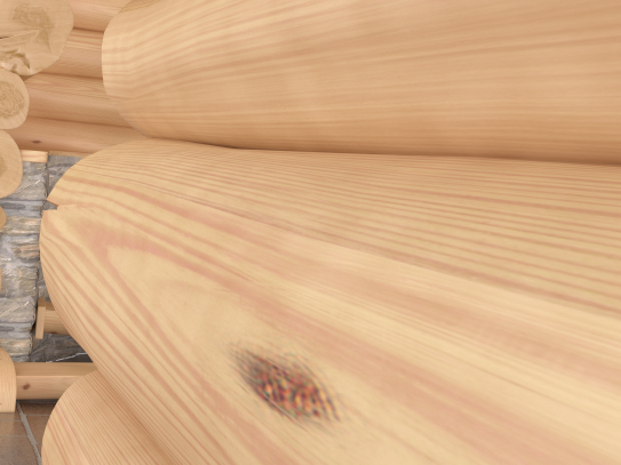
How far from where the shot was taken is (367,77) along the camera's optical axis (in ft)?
3.23

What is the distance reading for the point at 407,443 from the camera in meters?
0.57

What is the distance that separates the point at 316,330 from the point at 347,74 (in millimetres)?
379

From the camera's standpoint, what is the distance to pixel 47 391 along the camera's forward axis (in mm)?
5974

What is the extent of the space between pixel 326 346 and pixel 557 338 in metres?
0.22

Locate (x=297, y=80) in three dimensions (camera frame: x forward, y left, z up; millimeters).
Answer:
(1148, 14, 173)

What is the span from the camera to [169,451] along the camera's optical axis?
3.63ft

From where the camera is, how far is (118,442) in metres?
1.60

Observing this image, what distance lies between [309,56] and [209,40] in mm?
334

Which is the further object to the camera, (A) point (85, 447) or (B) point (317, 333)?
(A) point (85, 447)

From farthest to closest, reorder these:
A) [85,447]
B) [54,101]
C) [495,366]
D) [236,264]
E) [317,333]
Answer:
[54,101], [85,447], [236,264], [317,333], [495,366]

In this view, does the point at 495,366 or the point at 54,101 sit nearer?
the point at 495,366

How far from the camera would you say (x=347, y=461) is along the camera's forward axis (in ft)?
2.03

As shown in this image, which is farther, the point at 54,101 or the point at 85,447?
the point at 54,101

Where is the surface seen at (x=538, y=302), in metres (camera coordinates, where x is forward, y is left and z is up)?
(0.55, -0.12, -0.04)

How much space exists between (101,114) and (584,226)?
7.19 m

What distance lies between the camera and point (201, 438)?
90 cm

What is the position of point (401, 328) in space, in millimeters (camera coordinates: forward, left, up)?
(633, -55, -58)

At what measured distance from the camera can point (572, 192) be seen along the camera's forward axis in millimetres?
643

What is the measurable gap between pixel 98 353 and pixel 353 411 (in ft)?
2.62

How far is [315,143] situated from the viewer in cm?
120

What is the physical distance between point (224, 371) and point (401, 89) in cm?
30

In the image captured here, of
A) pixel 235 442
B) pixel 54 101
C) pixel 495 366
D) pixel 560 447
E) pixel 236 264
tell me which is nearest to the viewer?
pixel 560 447
